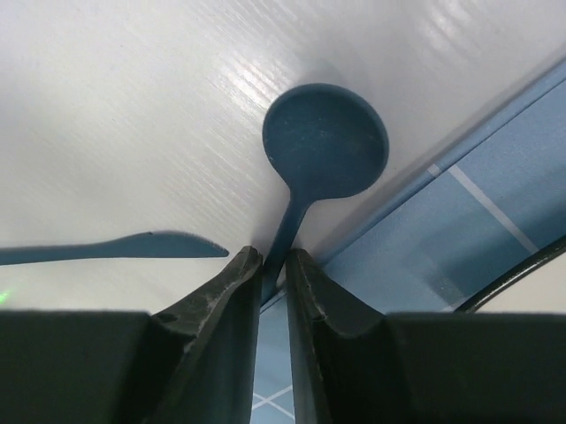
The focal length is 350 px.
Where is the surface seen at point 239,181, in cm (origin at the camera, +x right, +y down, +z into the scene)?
(-1.6, -1.1, 13.4)

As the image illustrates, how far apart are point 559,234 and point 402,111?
0.225 feet

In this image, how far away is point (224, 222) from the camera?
14.6cm

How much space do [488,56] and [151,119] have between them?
11.2 centimetres

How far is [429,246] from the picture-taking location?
129mm

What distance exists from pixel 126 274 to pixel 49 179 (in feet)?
0.189

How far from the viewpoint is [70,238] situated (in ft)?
0.568

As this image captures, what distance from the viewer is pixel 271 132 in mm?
117

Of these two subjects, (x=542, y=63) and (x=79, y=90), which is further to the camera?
(x=79, y=90)

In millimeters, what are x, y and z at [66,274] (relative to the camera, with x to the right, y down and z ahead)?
(-117, 36, 189)

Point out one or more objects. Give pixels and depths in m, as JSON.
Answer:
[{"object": "blue spoon", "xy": [325, 142], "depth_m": 0.114}]

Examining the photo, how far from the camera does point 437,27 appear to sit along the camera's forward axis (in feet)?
0.313

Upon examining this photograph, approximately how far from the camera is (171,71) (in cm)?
11.8

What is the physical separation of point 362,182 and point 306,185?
0.019 metres

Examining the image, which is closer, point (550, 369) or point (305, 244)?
point (550, 369)

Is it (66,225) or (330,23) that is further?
(66,225)

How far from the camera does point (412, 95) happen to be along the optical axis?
0.105 meters

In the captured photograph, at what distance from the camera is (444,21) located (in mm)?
94
